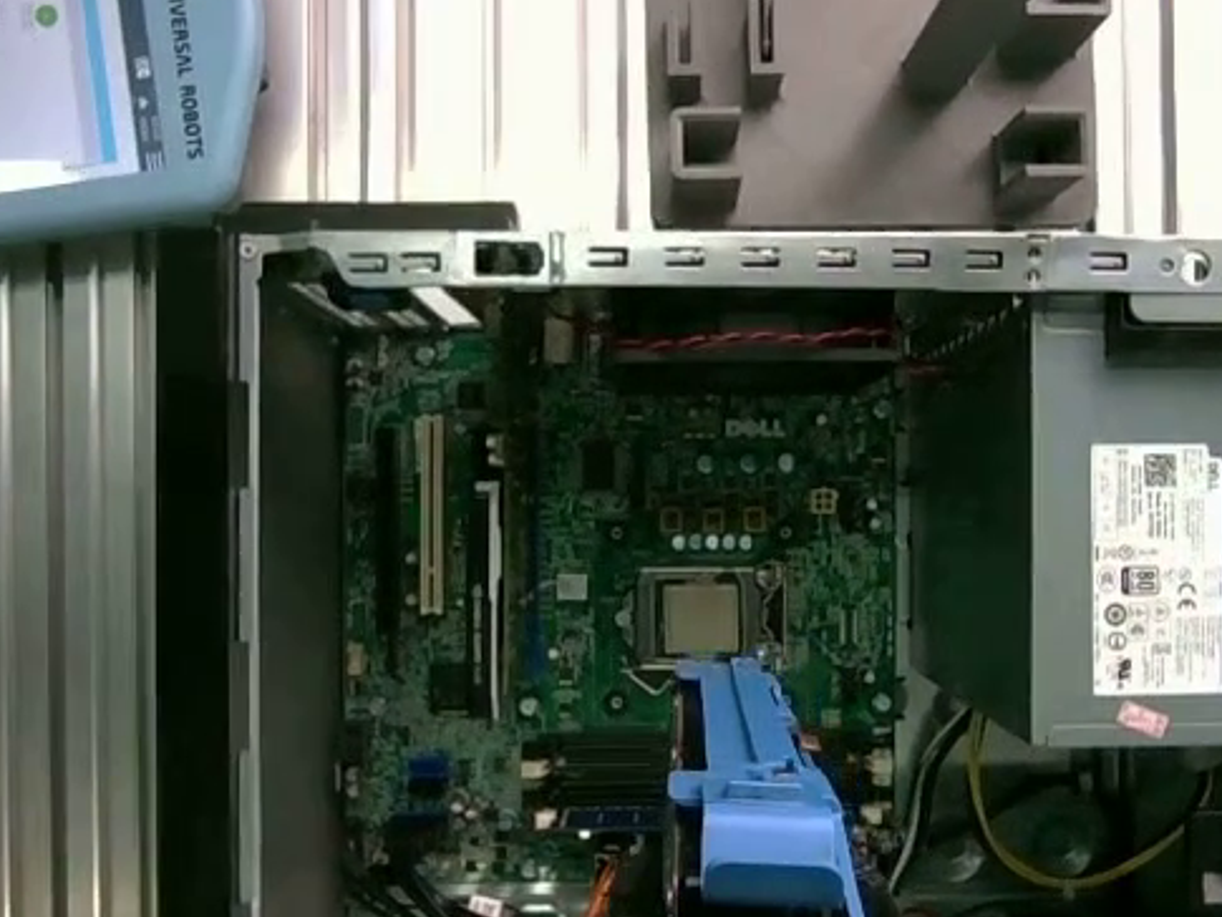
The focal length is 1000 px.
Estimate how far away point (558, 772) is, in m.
0.430
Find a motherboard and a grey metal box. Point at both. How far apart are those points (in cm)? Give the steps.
Motherboard: at (565, 532), depth ≈ 44.1 cm
Grey metal box: at (1039, 399), depth ≈ 30.6 cm
Gap in the image plane ≈ 16.9 cm
Depth gap = 44.1 - 30.6 = 13.5 cm
Straight-line distance = sqrt(gap in the image plane^2 + depth gap^2) = sqrt(16.9^2 + 13.5^2) = 21.6 cm
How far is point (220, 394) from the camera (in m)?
0.284
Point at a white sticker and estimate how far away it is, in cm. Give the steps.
Position in the image: (1157, 500)
Edge pixels: (1159, 444), (1159, 694)
Apparent size = 694 - 444 = 250 px
Actual size ≈ 7.7 cm
Distance = focal length * actual size / apparent size = 1000 * 7.7 / 250 = 30.8 cm
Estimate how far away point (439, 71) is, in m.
0.454
